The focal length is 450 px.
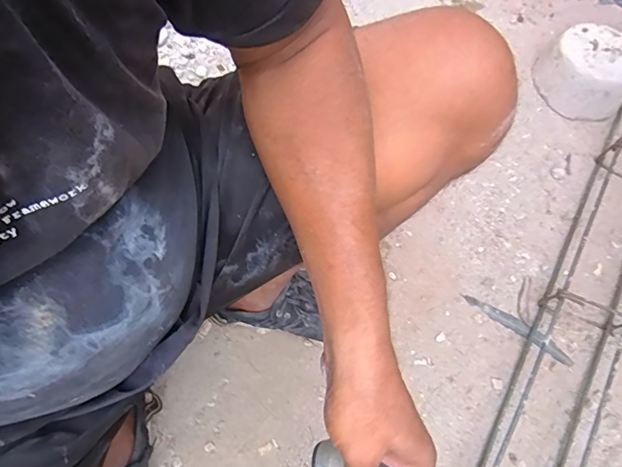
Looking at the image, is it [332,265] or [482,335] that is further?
[482,335]

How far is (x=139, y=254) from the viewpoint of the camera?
1.010ft

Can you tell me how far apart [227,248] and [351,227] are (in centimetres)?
16.3

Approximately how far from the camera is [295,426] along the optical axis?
25.59 inches

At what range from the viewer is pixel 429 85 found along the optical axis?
36.2 centimetres

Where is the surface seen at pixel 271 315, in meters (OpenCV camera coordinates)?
(-0.058, 0.116, 0.625)

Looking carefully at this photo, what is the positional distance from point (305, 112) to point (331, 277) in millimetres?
116

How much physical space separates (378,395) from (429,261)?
0.491m

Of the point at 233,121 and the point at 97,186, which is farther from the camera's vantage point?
the point at 233,121

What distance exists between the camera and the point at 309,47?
0.306 meters

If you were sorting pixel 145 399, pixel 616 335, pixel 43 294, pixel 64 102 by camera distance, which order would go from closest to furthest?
1. pixel 64 102
2. pixel 43 294
3. pixel 145 399
4. pixel 616 335

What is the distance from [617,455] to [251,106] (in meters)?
0.709

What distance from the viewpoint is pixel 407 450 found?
0.996 ft

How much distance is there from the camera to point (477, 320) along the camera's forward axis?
728 mm

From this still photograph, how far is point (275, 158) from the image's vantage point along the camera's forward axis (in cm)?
33.4

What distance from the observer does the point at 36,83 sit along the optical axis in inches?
6.85

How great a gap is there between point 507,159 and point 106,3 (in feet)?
2.654

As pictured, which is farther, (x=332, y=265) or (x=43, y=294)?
(x=332, y=265)

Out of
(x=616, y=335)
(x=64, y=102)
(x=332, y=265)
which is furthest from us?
(x=616, y=335)

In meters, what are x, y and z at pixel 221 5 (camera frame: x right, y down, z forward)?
(-0.051, -0.126, 0.252)

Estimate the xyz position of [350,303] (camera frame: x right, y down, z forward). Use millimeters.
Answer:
(27, 49, 311)

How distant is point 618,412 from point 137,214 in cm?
73.7

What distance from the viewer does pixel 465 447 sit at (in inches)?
25.42
